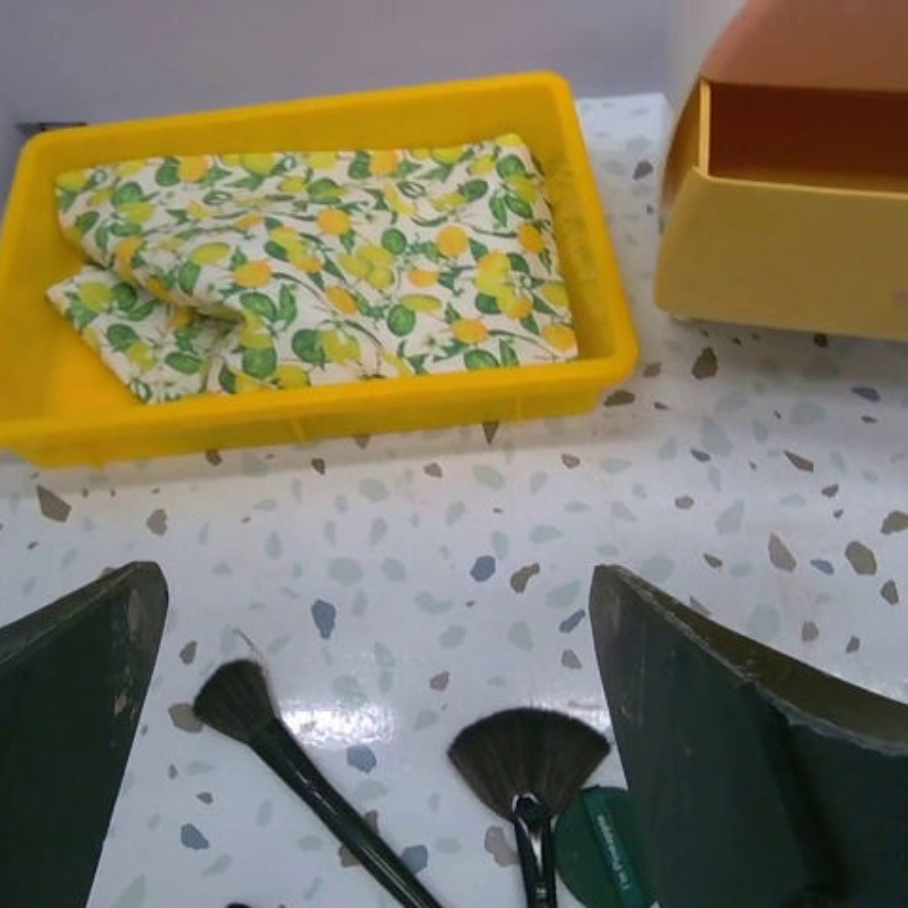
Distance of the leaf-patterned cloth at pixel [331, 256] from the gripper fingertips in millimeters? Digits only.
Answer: 339
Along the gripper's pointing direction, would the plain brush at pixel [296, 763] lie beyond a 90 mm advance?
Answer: no
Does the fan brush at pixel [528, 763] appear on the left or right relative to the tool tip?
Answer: right
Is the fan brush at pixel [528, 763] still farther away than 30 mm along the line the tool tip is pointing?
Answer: yes
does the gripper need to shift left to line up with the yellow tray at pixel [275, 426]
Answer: yes
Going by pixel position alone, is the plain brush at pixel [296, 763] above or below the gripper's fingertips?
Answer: below
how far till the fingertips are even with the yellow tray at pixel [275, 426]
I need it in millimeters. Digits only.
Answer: 215
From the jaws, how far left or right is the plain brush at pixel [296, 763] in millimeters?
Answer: left: 49
